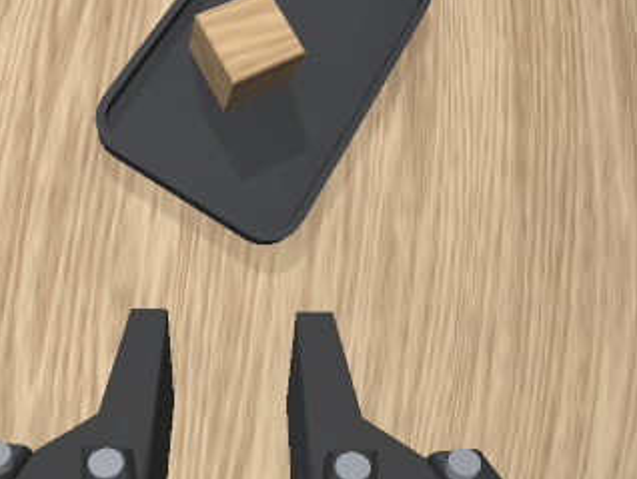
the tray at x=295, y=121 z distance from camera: 13.1 in.
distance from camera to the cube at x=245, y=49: 11.4 in.
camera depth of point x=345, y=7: 13.9 in.
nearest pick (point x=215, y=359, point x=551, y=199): Point x=215, y=359.
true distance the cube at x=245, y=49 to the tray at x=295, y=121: 2.2 in.
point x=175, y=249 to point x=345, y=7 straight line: 6.6 in.
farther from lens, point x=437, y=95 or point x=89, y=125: Point x=437, y=95.
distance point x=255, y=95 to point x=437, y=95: 4.2 in.
